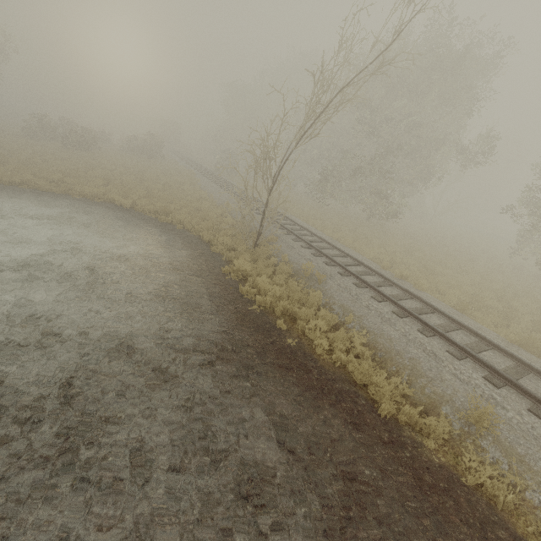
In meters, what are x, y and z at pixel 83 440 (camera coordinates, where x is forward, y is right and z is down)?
(4.47, -3.10, 2.82)

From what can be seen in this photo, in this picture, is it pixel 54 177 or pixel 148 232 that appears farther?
pixel 54 177

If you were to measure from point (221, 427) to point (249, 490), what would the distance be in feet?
3.80

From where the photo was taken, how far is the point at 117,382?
5.55 meters

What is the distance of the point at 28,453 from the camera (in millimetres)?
4164

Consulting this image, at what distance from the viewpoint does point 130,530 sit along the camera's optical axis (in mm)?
3627

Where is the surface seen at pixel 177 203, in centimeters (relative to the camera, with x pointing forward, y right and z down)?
(1822, -629, -453)

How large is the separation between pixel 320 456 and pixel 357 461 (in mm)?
709

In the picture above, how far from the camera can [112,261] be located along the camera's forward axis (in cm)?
997

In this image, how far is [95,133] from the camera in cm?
3042

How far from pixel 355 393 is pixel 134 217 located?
13.7 meters

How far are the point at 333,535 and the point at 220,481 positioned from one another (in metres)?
1.86

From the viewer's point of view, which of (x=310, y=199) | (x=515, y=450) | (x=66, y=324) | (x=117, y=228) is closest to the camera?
(x=515, y=450)

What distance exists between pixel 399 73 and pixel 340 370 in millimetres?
23714

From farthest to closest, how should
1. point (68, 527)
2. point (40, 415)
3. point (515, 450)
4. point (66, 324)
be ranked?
point (66, 324), point (515, 450), point (40, 415), point (68, 527)

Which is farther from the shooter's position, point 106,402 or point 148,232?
point 148,232

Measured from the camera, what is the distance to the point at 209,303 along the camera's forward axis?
8805mm

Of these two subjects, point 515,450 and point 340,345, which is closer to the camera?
point 515,450

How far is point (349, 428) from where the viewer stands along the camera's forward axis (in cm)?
569

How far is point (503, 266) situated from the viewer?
71.5 feet

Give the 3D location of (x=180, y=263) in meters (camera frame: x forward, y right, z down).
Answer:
(10.94, -3.64, -0.29)

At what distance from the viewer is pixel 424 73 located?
17938 mm

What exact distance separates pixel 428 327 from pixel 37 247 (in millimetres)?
13824
